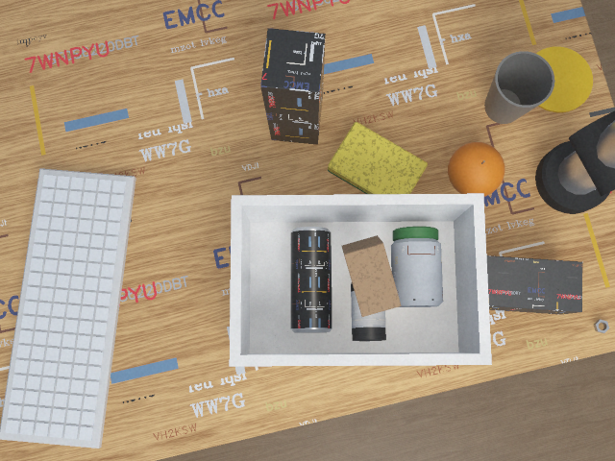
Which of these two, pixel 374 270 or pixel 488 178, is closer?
pixel 374 270

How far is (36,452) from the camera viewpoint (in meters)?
0.892

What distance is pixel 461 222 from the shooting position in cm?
88.3

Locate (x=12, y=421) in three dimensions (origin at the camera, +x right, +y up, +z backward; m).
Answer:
(-0.376, -0.244, -0.882)

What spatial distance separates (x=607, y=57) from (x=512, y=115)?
1257 millimetres

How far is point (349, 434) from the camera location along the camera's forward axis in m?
1.802

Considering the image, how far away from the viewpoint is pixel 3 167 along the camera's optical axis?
0.953 meters

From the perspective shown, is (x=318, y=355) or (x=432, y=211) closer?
(x=318, y=355)

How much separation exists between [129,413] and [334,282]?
12.52 inches

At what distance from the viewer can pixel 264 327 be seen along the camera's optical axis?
2.995 feet

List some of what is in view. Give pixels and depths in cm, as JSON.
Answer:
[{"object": "jar", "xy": [417, 266], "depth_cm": 86.0}]

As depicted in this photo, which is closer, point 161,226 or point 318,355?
point 318,355

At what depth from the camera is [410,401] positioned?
1814 millimetres

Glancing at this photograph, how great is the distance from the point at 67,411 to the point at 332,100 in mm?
544

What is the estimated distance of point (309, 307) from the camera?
2.834ft

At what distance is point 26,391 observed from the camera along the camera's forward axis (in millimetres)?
888

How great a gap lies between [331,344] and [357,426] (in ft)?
3.191

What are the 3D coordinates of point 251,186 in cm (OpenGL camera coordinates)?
(-7.7, 6.0, -94.7)
